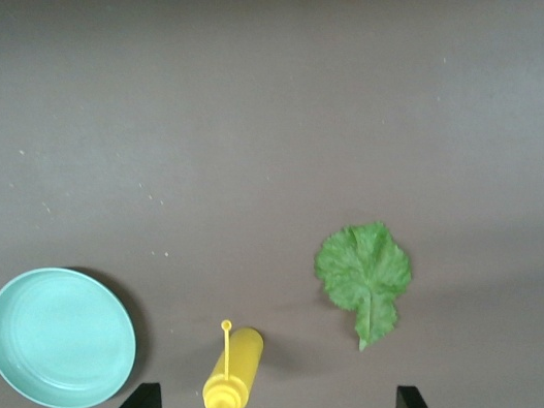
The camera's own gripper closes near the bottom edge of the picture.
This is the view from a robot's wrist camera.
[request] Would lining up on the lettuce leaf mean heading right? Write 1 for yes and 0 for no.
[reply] 1
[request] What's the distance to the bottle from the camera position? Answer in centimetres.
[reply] 41.6
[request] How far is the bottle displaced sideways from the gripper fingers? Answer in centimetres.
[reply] 6.5 left
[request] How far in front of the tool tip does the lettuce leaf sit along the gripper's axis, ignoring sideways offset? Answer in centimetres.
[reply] 35.2
